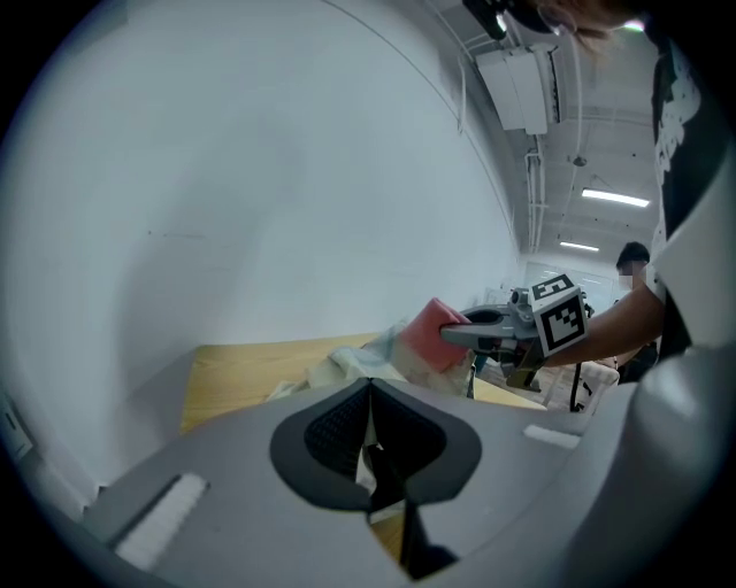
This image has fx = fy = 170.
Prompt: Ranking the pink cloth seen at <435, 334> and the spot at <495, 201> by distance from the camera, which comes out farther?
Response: the spot at <495, 201>

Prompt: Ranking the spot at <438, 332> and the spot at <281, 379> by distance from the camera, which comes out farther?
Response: the spot at <281, 379>

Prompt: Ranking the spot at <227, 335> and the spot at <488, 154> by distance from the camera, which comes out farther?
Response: the spot at <488, 154>

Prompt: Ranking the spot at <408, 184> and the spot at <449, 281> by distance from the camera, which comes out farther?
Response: the spot at <449, 281>

